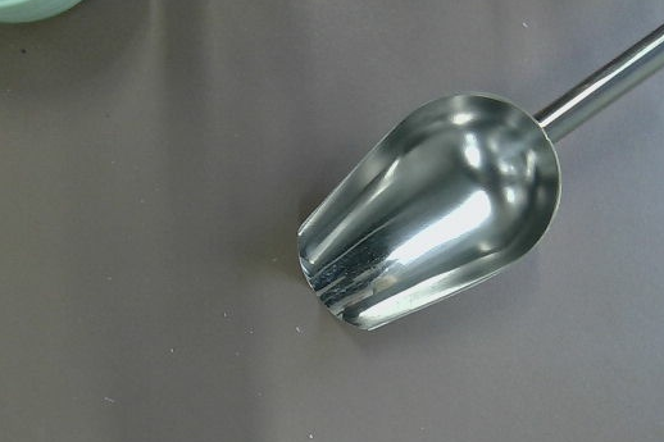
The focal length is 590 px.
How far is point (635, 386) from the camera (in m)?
0.345
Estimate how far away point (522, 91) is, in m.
0.352
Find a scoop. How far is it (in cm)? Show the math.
Pixel: (430, 213)
Edge pixels: (448, 96), (557, 205)
Span in pixels = √((557 − 448)² + (205 − 96)²) = 154 px
Physical span ≈ 8.3 cm
Distance from the camera = focal length × physical span ÷ span in pixels = 590 × 8.3 ÷ 154 = 31.8 cm
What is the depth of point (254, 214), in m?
0.351
